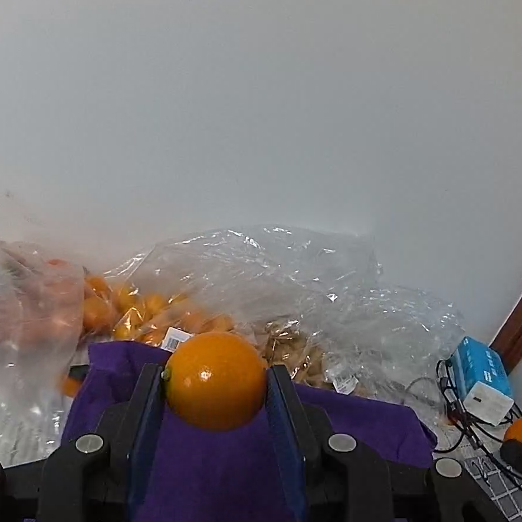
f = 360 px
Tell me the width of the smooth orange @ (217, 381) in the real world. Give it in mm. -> 32 mm
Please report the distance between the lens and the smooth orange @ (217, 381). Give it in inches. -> 4.1 in
